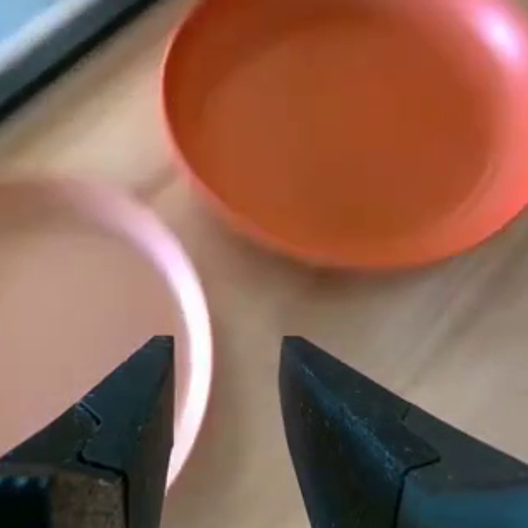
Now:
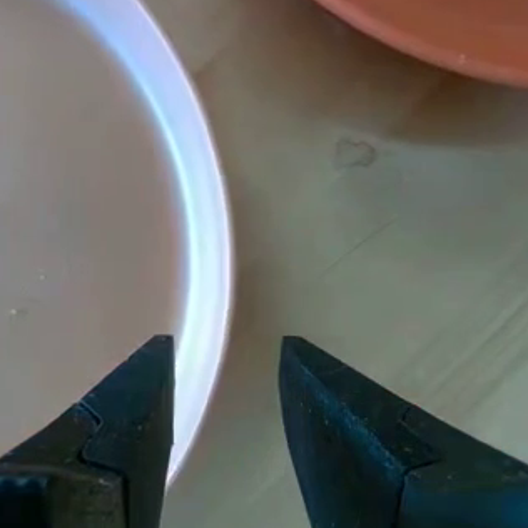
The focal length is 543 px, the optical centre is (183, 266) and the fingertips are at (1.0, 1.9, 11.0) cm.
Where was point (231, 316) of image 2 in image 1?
[212, 395]
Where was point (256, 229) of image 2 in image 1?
[225, 347]
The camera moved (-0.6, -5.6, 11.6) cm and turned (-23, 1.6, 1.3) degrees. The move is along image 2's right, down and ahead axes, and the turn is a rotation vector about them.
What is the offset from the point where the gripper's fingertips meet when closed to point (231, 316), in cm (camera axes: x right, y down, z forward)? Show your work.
In image 1: (212, 395)
Lens distortion: small
Without the rotation = (212, 395) rotated by (23, -1.6, -1.3) degrees = (197, 173)
Shift in y = 173 − 316 = -143 px
Pixels from centre = 173 − 266 = -93 px
Depth = (focal length × move down − pixels from centre × move ahead) / shift = (543 × (-5.6) − (-93) × 11.6) / (-143) = (-3040.8 − (-1078.8)) / (-143) = -1962 / (-143) = 13.7 cm
Right of the camera = (x − centre x) × depth / focal length = (231 − 183) × 13.7 / 543 = 1.2 cm
Down from the camera = (y − centre y) × depth / focal length = (316 − 266) × 13.7 / 543 = 1.3 cm
From the fingertips = (right, down, depth) − fingertips = (1.2, 1.3, 13.7) − (1.0, 1.9, 11.0) = (0.2, -0.6, 2.7) cm
Between the fingers? no
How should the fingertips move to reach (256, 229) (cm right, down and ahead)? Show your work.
In image 1: (225, 347)
Lens distortion: small
Without the rotation = (225, 347) rotated by (23, -1.6, -1.3) degrees = (210, 125)
Shift in y = 125 − 229 = -104 px
Pixels from centre = 125 − 266 = -141 px
Depth = (focal length × move down − pixels from centre × move ahead) / shift = (543 × (-5.6) − (-141) × 11.6) / (-104) = (-3040.8 − (-1635.6)) / (-104) = -1405.2 / (-104) = 13.5 cm
Right of the camera = (x − centre x) × depth / focal length = (256 − 183) × 13.5 / 543 = 1.8 cm
Down from the camera = (y − centre y) × depth / focal length = (229 − 266) × 13.5 / 543 = -0.9 cm
From the fingertips = (right, down, depth) − fingertips = (1.8, -0.9, 13.5) − (1.0, 1.9, 11.0) = (0.8, -2.8, 2.5) cm
Between the fingers? no
